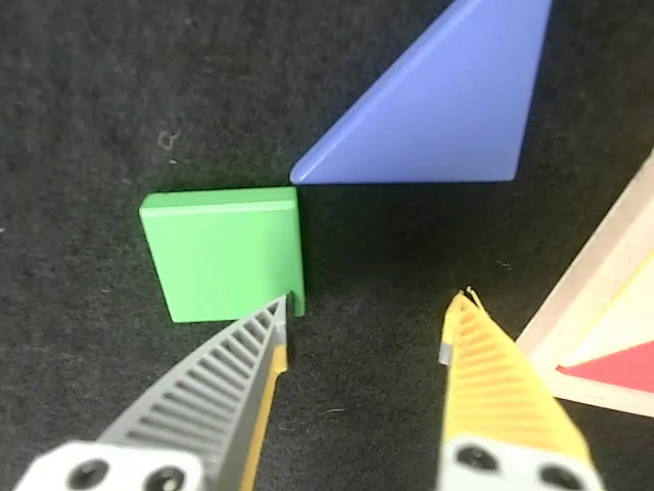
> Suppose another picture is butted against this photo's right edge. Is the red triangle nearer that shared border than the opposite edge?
yes
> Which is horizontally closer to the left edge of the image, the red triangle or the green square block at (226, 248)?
the green square block
